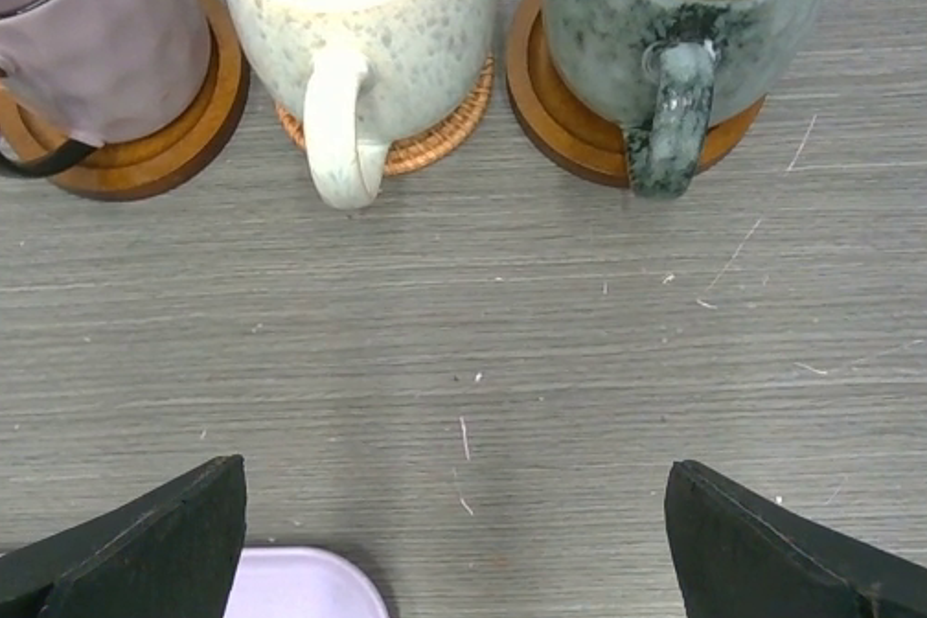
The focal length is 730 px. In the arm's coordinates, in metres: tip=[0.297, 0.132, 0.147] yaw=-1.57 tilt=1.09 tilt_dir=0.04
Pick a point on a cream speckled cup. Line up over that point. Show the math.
Cream speckled cup: pixel (365, 32)
Going straight down, the gripper lands at: (482, 509)
Offset right in the picture ≈ -0.032 m
Offset up in the picture ≈ 0.140 m
Picture right, in the arm's axes = (cos(yaw), sin(yaw)) = (cos(-1.57), sin(-1.57)) = (0.001, -1.000)
Picture up, in the arm's axes = (-sin(yaw), cos(yaw)) = (1.000, 0.001)
Move = offset right × picture right + offset up × picture up = -0.032 × (0.001, -1.000) + 0.140 × (1.000, 0.001) = (0.140, 0.032) m
Goal = tip + move = (0.297, 0.132) + (0.140, 0.032) = (0.437, 0.164) m
Length of the move = √(0.140² + 0.032²) = 0.144 m
Lined up to begin with (within 0.02 m)? 0.144 ≥ 0.02, so no
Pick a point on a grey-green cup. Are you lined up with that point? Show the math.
Grey-green cup: pixel (670, 32)
Going straight down, the gripper lands at: (482, 509)
Offset right in the picture ≈ 0.062 m
Offset up in the picture ≈ 0.139 m
Picture right, in the arm's axes = (cos(yaw), sin(yaw)) = (cos(-1.57), sin(-1.57)) = (0.001, -1.000)
Picture up, in the arm's axes = (-sin(yaw), cos(yaw)) = (1.000, 0.001)
Move = offset right × picture right + offset up × picture up = 0.062 × (0.001, -1.000) + 0.139 × (1.000, 0.001) = (0.139, -0.062) m
Goal = tip + move = (0.297, 0.132) + (0.139, -0.062) = (0.436, 0.070) m
Length of the move = √(0.139² + (-0.062)²) = 0.152 m
Lined up (within 0.02 m)? 0.152 ≥ 0.02, so no
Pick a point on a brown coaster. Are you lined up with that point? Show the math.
Brown coaster: pixel (560, 124)
Going straight down, the gripper lands at: (482, 509)
Offset right in the picture ≈ 0.033 m
Offset up in the picture ≈ 0.154 m
Picture right, in the arm's axes = (cos(yaw), sin(yaw)) = (cos(-1.57), sin(-1.57)) = (0.001, -1.000)
Picture up, in the arm's axes = (-sin(yaw), cos(yaw)) = (1.000, 0.001)
Move = offset right × picture right + offset up × picture up = 0.033 × (0.001, -1.000) + 0.154 × (1.000, 0.001) = (0.154, -0.033) m
Goal = tip + move = (0.297, 0.132) + (0.154, -0.033) = (0.451, 0.099) m
Length of the move = √(0.154² + (-0.033)²) = 0.157 m
Lined up (within 0.02 m)? 0.157 ≥ 0.02, so no
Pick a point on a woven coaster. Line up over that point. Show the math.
Woven coaster: pixel (418, 151)
Going straight down, the gripper lands at: (482, 509)
Offset right in the picture ≈ -0.026 m
Offset up in the picture ≈ 0.146 m
Picture right, in the arm's axes = (cos(yaw), sin(yaw)) = (cos(-1.57), sin(-1.57)) = (0.001, -1.000)
Picture up, in the arm's axes = (-sin(yaw), cos(yaw)) = (1.000, 0.001)
Move = offset right × picture right + offset up × picture up = -0.026 × (0.001, -1.000) + 0.146 × (1.000, 0.001) = (0.146, 0.026) m
Goal = tip + move = (0.297, 0.132) + (0.146, 0.026) = (0.443, 0.158) m
Length of the move = √(0.146² + 0.026²) = 0.148 m
Lined up to begin with (within 0.02 m)? 0.148 ≥ 0.02, so no
